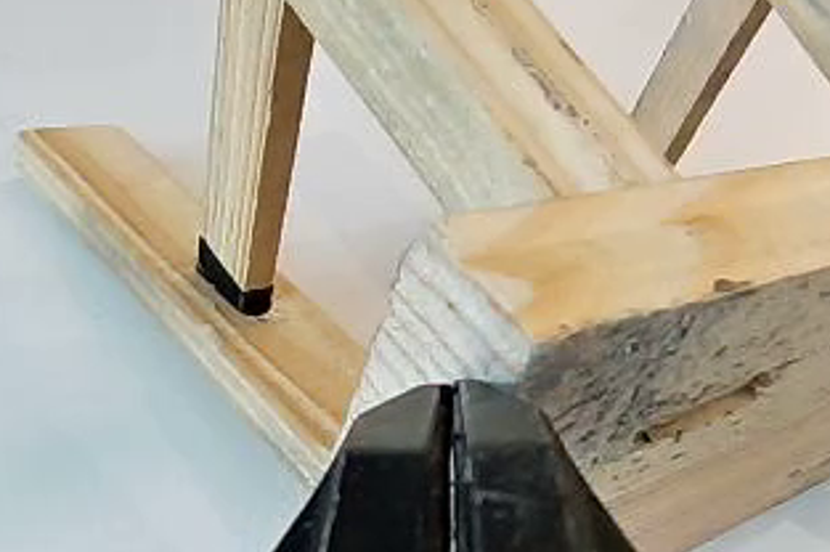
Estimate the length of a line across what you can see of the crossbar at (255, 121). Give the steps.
Real size ≈ 2.2 cm
Edge pixels: (209, 118), (299, 125)
Size in pixels = sqrt((299 - 209)^2 + (125 - 118)^2) = 90 px
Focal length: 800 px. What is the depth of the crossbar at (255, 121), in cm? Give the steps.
Distance = focal length * real size / size in pixels = 800 * 2.2 / 90 = 19.6 cm
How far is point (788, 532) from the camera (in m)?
0.26
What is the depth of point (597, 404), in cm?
11.2
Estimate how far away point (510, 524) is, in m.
0.07
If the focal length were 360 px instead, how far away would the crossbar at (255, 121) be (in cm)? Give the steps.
Distance = focal length * real size / size in pixels = 360 * 2.2 / 90 = 8.8 cm
